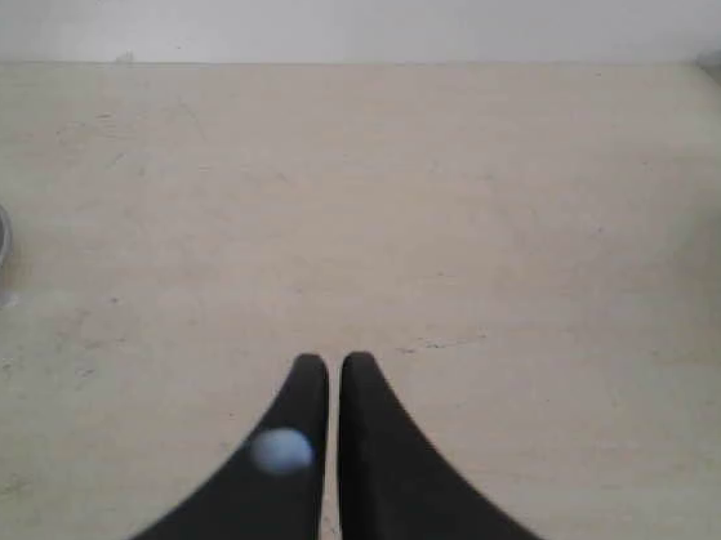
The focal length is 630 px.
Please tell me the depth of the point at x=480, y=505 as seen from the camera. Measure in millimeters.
73 millimetres
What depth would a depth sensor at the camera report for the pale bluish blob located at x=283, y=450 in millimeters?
83 millimetres
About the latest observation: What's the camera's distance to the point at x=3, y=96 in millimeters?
580 millimetres
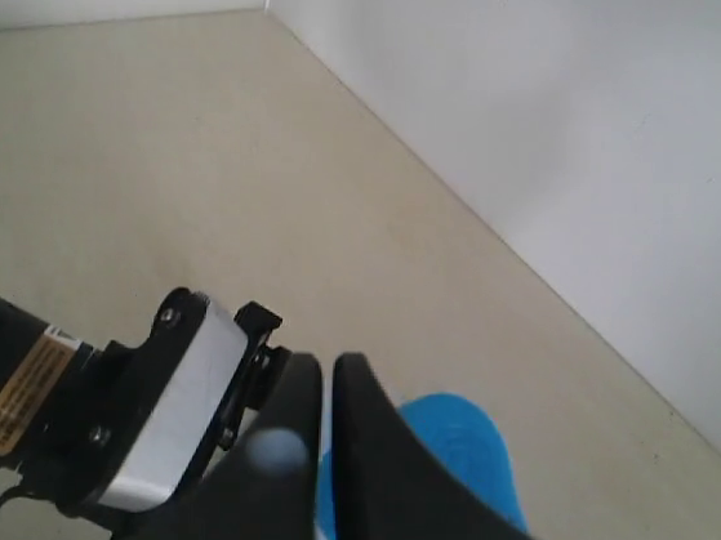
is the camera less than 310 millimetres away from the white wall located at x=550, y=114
no
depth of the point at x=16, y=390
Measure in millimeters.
227 millimetres
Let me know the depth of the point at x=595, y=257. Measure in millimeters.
525 millimetres
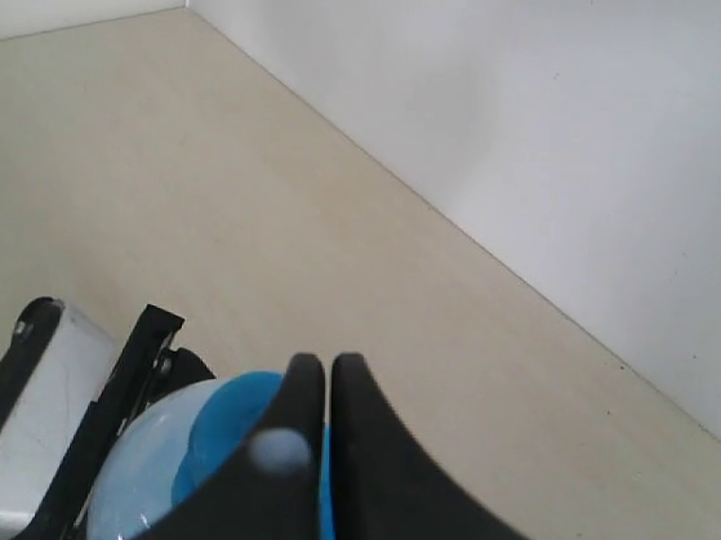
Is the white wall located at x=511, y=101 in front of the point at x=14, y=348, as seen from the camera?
no
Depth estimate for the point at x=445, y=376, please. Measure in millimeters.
469 millimetres
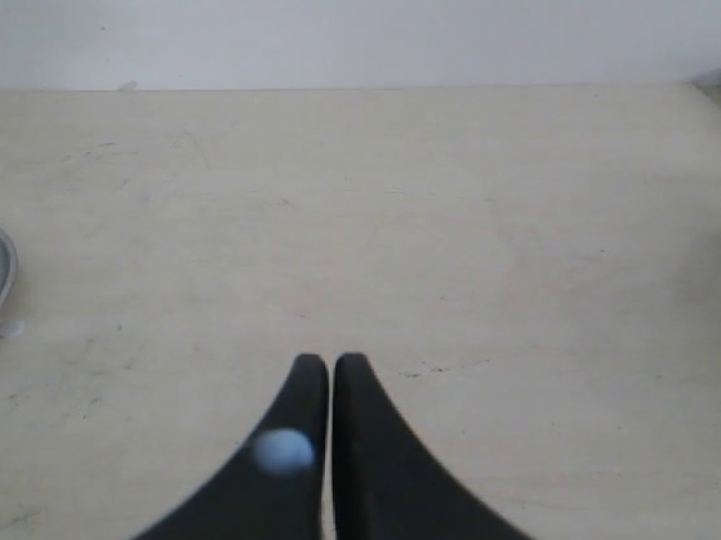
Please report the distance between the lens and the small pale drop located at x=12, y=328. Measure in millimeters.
376 millimetres
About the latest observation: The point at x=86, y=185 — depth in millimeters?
504 millimetres
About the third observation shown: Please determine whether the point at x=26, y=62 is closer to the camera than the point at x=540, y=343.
no
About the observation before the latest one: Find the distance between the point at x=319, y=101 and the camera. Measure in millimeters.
647 millimetres
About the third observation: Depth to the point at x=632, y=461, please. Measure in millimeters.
450 millimetres
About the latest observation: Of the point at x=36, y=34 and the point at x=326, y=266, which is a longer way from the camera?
the point at x=36, y=34
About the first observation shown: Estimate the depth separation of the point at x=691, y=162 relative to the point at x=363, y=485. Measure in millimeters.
434 millimetres
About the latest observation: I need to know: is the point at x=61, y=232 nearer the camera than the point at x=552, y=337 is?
no
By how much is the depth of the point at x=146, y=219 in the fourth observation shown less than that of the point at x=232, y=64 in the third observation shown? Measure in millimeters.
242 millimetres
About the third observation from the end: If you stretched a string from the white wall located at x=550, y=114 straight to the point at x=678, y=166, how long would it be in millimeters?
107 millimetres
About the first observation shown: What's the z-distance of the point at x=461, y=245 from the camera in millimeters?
422 millimetres
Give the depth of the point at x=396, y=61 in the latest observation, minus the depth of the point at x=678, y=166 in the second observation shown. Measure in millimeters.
197 millimetres
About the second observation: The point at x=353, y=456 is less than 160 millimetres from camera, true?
yes
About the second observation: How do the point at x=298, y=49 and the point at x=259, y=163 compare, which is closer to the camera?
the point at x=259, y=163
